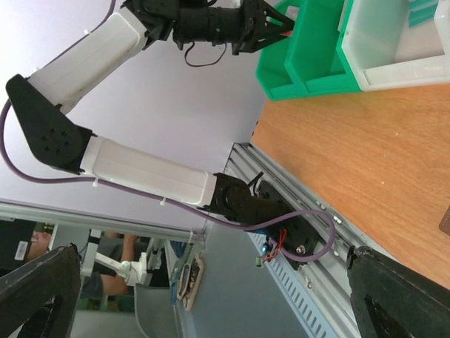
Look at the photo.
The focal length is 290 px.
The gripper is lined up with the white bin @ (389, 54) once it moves 8.8 in to the right and 1.2 in up.
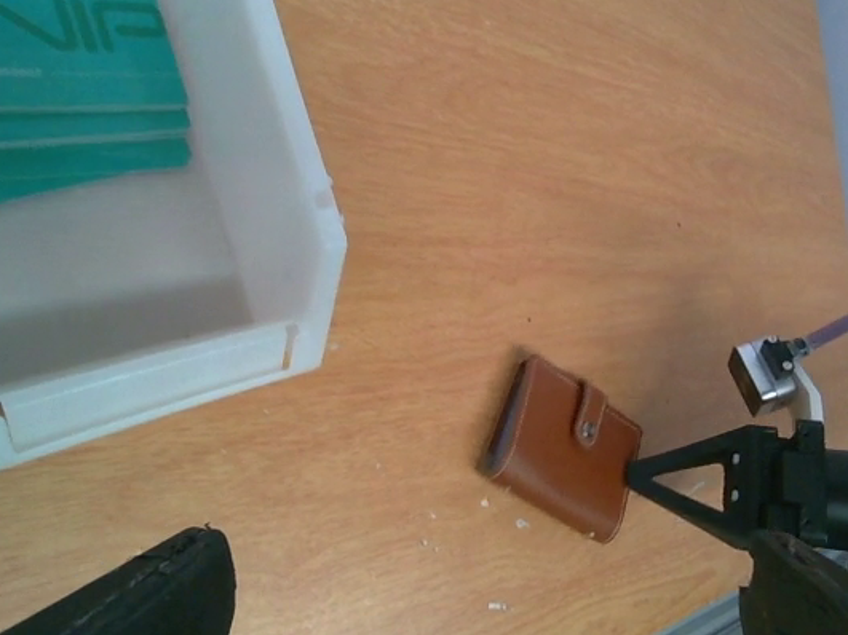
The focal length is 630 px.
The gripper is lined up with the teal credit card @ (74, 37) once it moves 6.0 in to the left and 2.9 in up.
